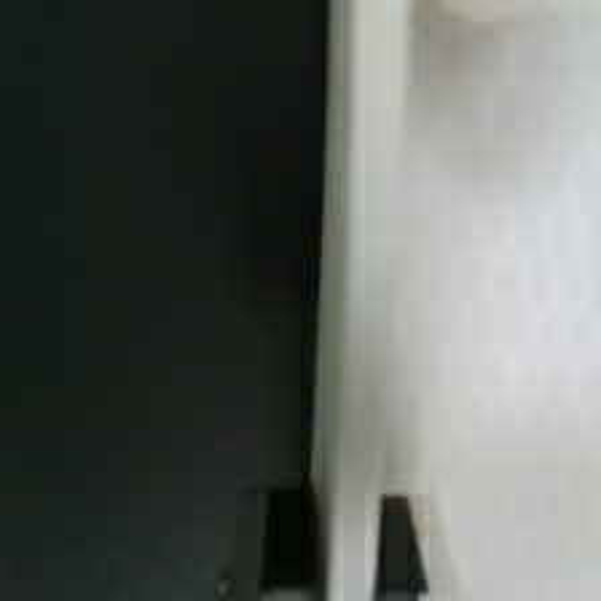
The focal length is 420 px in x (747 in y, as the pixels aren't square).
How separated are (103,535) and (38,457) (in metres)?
0.021

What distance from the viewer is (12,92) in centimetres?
10.1

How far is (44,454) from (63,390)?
0.041 feet

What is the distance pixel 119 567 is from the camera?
0.119 metres

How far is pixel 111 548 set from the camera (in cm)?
11.9

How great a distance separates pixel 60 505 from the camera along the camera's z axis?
0.117m

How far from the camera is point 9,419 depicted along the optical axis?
114 mm

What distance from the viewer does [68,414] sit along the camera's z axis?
0.113 meters

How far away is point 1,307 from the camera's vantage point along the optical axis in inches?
4.29

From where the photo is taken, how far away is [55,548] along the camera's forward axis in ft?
0.392

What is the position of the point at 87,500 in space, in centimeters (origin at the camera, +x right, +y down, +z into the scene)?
(-6.0, 3.2, 11.7)

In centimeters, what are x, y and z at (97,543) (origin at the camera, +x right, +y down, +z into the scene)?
(-5.8, 3.9, 11.9)

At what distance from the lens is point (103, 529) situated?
0.387 feet

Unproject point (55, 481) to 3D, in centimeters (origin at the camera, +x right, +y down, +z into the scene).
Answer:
(-6.8, 2.9, 11.6)
